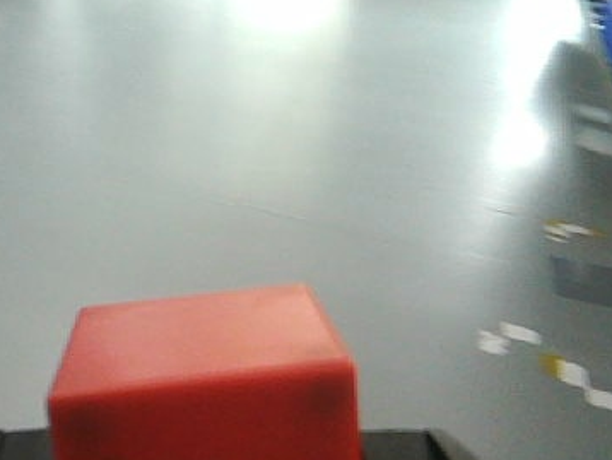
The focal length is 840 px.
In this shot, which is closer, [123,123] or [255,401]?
[255,401]

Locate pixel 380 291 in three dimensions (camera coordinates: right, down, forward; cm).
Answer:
(16.4, 13.8, 190.5)

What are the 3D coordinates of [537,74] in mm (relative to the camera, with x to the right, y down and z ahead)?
(835, -566, 3233)

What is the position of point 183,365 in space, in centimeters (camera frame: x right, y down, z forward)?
(-1.3, 1.5, 9.2)

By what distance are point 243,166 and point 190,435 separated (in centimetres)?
224.9

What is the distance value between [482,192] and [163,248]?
938 millimetres

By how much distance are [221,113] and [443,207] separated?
2.505 feet

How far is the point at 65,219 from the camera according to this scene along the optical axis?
197.4 cm

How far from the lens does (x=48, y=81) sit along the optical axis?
8.667 ft

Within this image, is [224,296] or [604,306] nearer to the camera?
[224,296]

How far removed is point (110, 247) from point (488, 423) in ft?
2.944

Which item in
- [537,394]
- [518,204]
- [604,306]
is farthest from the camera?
[518,204]

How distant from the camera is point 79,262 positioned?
1.836 m

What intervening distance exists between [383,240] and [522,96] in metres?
1.185

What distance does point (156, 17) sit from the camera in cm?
328.6

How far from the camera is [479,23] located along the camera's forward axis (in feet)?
12.137

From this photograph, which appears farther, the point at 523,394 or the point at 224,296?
the point at 523,394

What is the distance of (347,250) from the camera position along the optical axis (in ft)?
6.683

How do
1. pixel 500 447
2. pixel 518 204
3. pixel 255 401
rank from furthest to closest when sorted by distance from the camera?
pixel 518 204
pixel 500 447
pixel 255 401

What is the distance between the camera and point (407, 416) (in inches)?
62.22

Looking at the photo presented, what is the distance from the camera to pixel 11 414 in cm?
142.5

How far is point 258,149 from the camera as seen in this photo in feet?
7.968

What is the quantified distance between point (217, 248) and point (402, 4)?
2.208m
